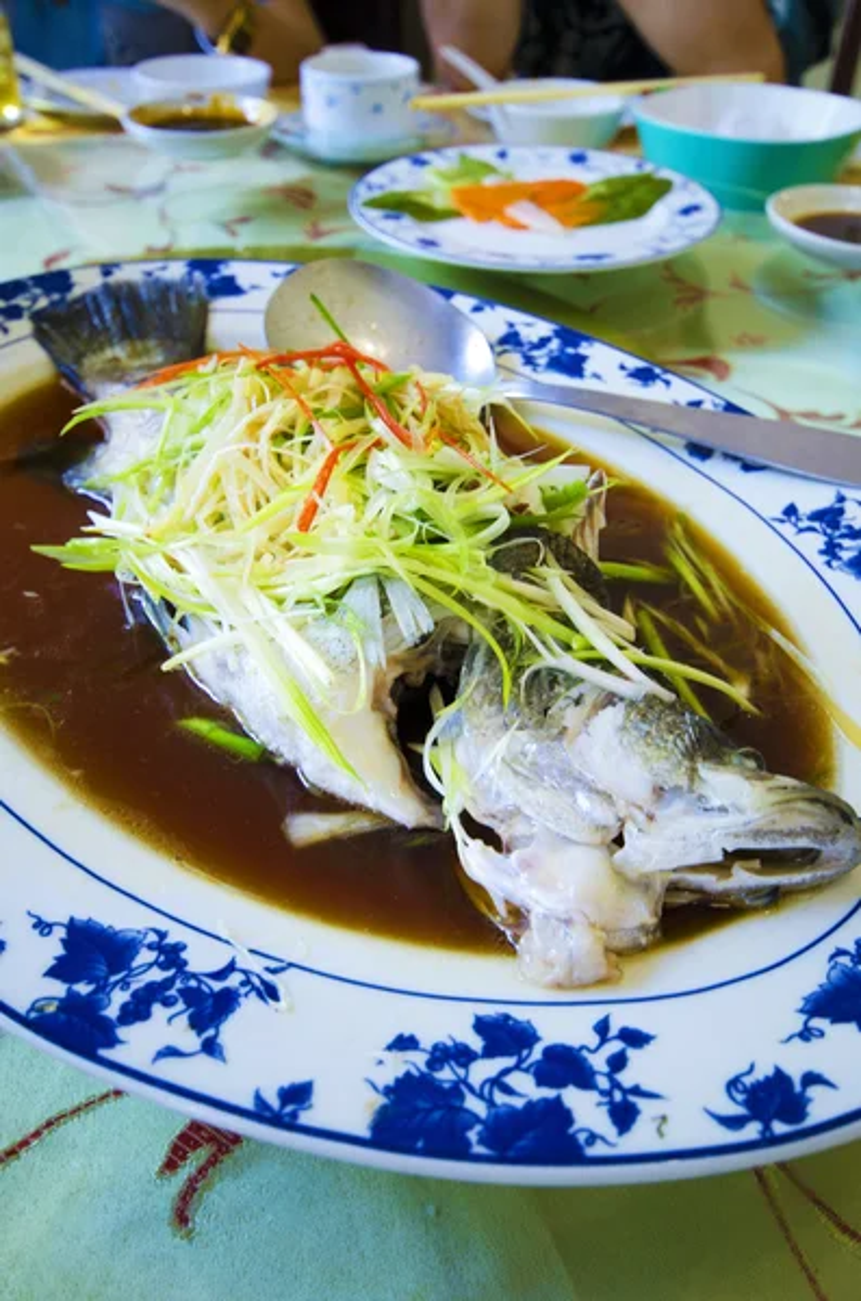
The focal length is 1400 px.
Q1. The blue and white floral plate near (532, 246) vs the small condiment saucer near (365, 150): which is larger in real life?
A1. the blue and white floral plate

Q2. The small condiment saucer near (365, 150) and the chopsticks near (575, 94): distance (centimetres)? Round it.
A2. 14 centimeters

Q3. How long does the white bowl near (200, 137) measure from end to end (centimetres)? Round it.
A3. 8 centimeters

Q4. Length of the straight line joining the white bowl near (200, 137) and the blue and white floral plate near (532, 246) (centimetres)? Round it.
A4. 20 centimeters

